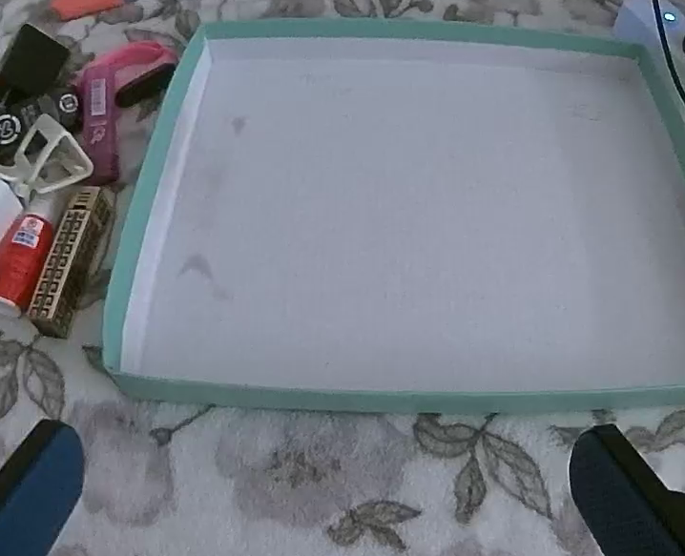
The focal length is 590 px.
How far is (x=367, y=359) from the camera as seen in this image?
258 millimetres

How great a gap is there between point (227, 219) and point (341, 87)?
0.376ft

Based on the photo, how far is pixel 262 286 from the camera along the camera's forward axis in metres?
0.277

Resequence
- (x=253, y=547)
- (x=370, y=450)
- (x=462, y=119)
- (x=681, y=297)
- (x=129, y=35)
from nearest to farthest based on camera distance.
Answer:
(x=253, y=547) → (x=370, y=450) → (x=681, y=297) → (x=462, y=119) → (x=129, y=35)

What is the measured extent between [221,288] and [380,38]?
0.189m

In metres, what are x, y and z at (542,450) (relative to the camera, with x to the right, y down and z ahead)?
(0.087, 0.075, 0.237)

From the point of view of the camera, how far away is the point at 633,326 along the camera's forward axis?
0.262m

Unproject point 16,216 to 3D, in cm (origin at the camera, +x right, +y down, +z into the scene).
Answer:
(-17.7, -3.3, 28.3)

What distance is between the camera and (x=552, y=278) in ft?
0.910

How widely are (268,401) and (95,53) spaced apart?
0.964 feet

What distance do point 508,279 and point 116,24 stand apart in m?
0.342

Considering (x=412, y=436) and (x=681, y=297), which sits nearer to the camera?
(x=412, y=436)

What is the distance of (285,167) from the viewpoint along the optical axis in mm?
314

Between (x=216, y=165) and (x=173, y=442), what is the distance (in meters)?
0.154

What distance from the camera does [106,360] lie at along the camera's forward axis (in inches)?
8.91

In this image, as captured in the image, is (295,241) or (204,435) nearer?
(204,435)

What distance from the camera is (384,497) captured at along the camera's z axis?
0.229 meters

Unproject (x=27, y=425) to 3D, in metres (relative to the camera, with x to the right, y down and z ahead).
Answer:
(-0.147, 0.071, 0.242)

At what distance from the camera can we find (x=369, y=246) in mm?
288

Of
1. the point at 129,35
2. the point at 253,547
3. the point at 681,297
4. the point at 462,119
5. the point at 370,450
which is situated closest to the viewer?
the point at 253,547

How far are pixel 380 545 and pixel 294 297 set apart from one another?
0.120 meters

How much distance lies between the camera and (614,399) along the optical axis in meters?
0.232
